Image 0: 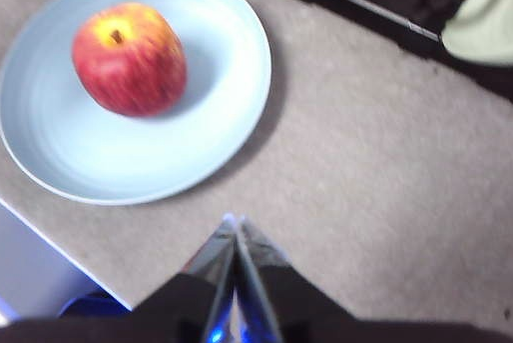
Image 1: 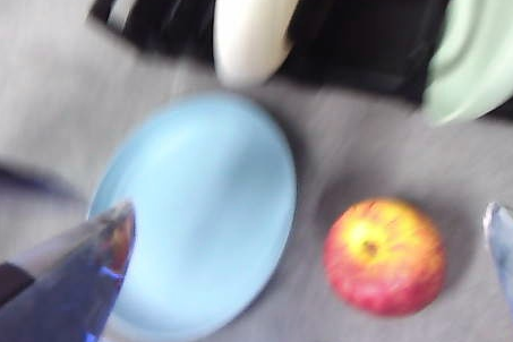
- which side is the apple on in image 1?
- Right
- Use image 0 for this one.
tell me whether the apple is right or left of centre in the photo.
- Left
